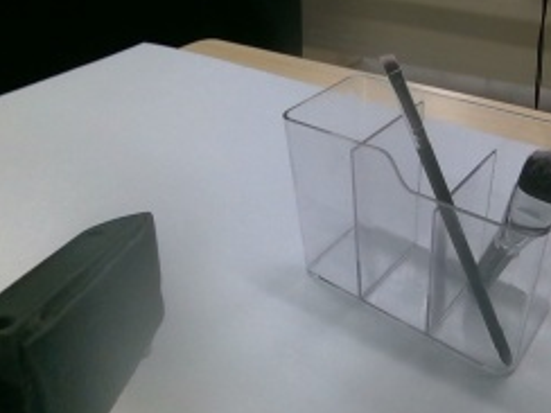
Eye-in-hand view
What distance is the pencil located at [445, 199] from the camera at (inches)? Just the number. 7.5
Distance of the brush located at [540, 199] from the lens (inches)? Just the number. 5.9
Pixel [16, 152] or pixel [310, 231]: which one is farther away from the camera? pixel [16, 152]
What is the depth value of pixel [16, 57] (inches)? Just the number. 41.8
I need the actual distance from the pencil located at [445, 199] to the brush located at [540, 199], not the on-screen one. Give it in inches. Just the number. 1.8
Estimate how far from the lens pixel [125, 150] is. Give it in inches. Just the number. 17.3
